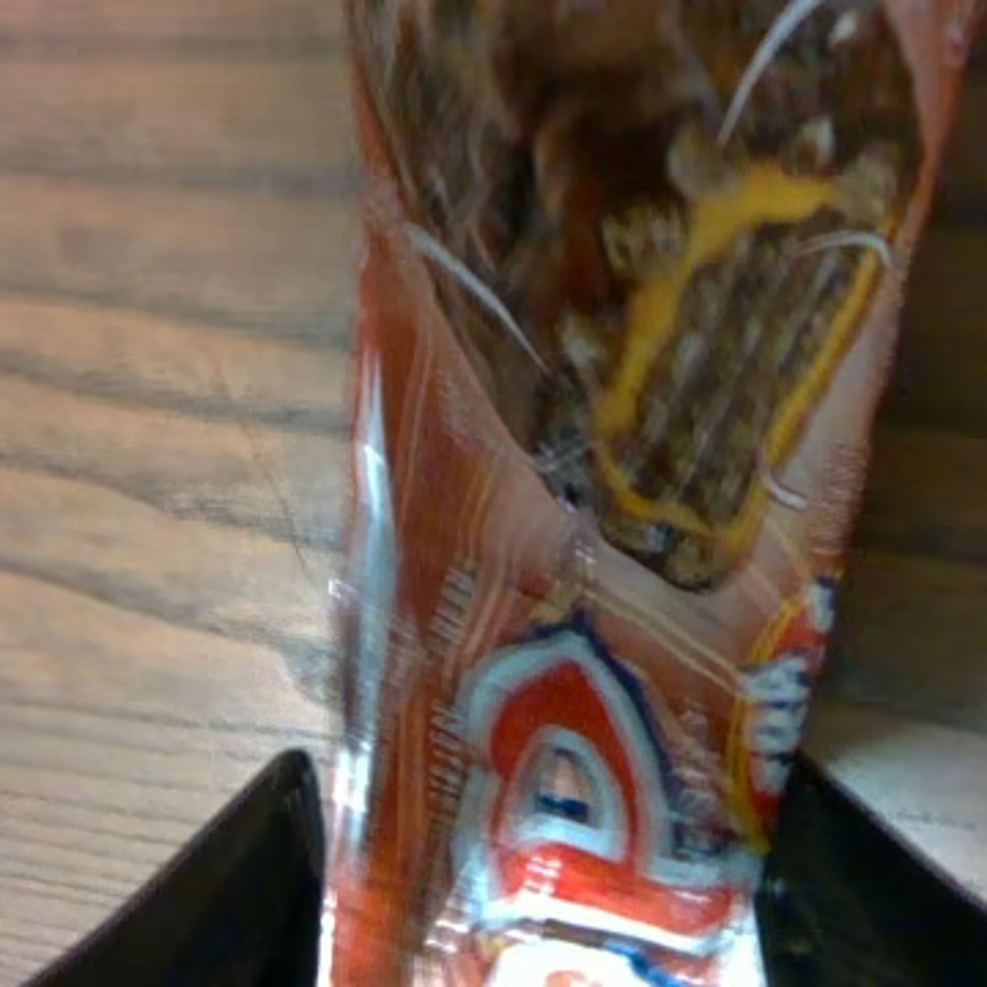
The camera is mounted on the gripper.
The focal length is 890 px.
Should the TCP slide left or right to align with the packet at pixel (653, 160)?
right
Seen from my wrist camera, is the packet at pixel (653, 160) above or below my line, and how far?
up 66 mm
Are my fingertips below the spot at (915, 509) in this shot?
yes
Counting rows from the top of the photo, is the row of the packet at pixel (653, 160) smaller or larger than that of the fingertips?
smaller
